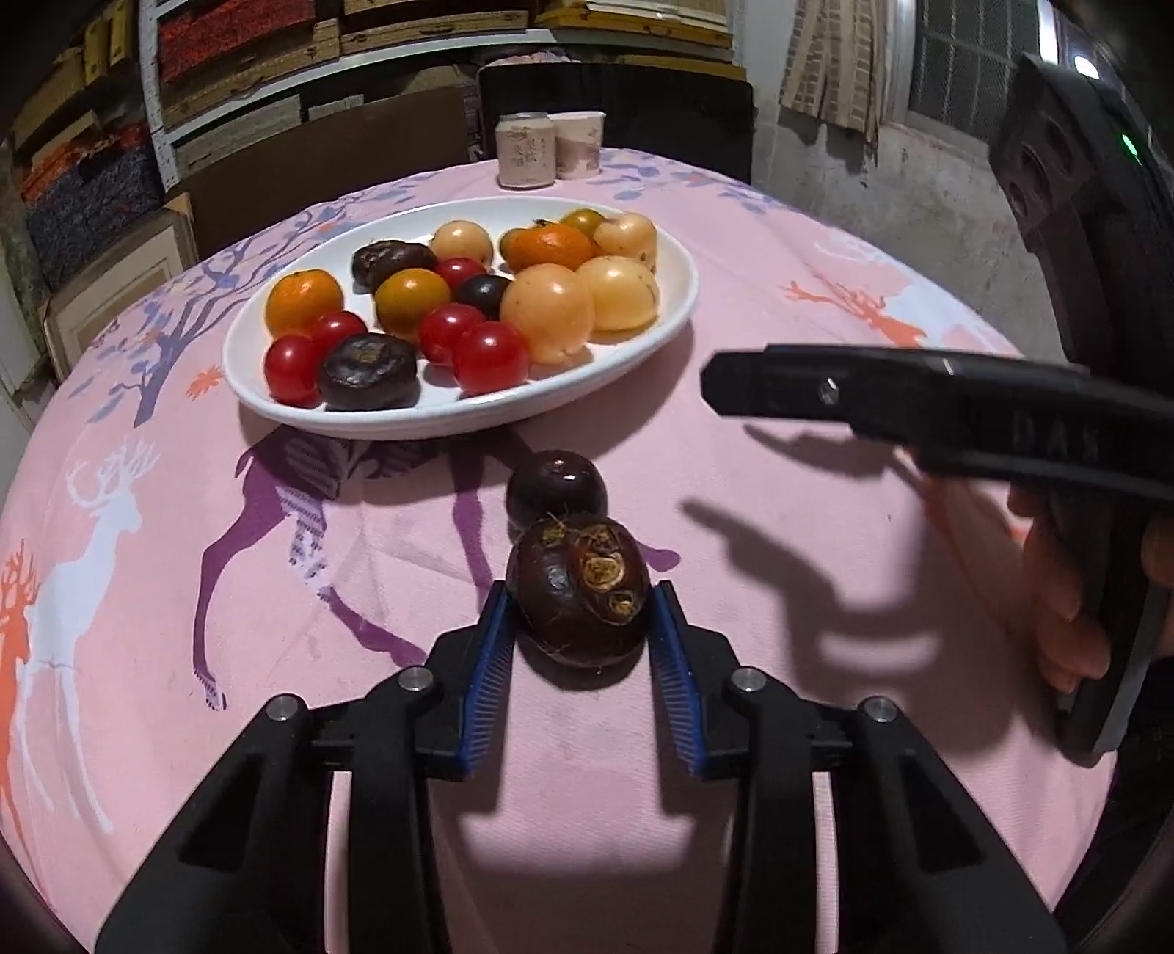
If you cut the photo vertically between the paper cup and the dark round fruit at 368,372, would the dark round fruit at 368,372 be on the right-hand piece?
no
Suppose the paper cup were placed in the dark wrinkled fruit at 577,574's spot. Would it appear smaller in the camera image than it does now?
no
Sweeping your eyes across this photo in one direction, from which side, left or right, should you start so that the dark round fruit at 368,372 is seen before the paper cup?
left
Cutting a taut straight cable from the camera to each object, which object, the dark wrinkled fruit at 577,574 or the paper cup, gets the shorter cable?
the dark wrinkled fruit
